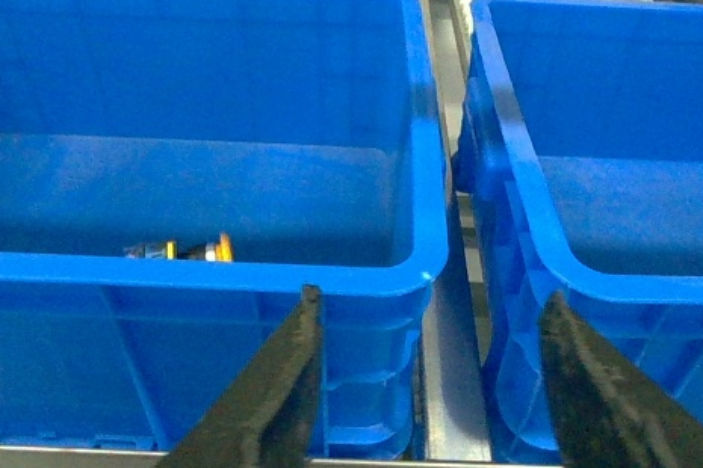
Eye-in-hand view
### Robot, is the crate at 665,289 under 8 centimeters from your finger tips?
No.

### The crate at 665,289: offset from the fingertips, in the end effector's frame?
Right 10.8 centimeters, down 8.9 centimeters, forward 11.7 centimeters.

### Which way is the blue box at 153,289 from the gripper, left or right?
left

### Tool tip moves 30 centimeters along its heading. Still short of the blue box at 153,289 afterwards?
No.

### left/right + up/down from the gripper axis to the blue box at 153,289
Left 9.9 centimeters, down 9.0 centimeters.

